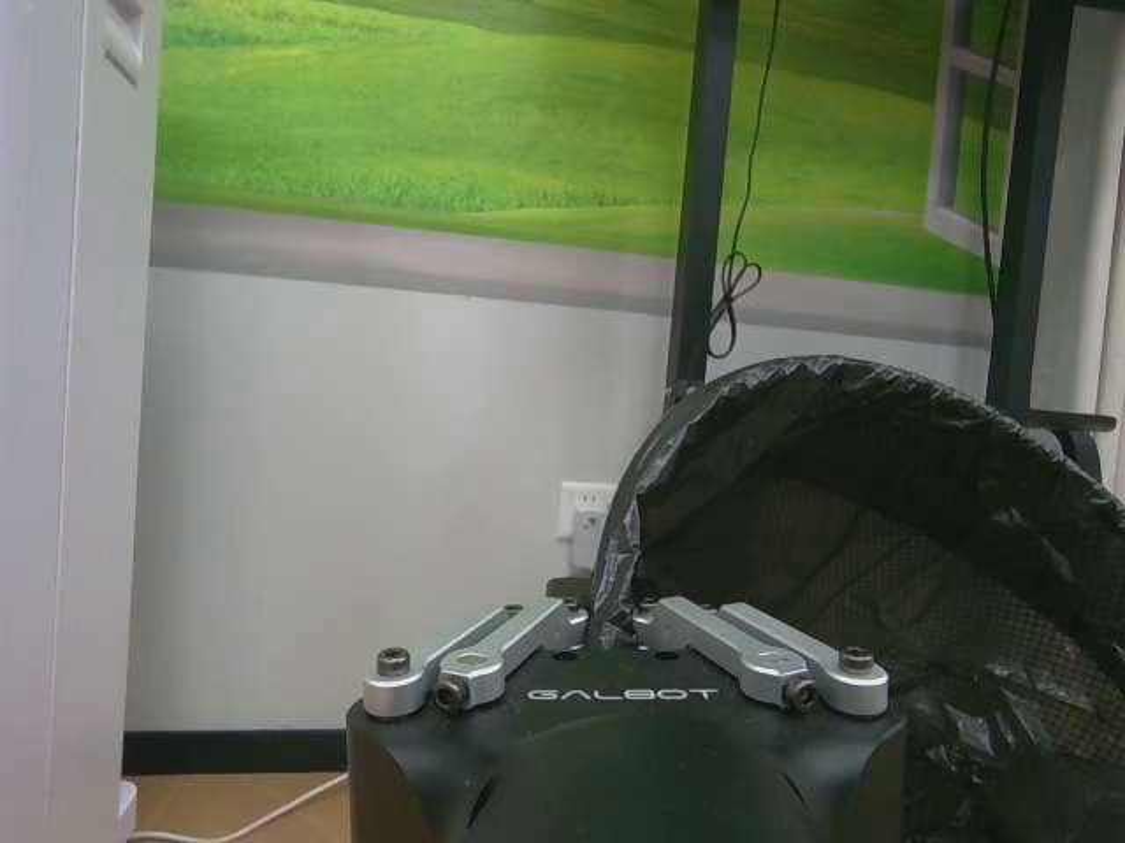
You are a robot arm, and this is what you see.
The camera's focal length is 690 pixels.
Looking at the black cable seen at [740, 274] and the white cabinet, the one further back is the black cable.
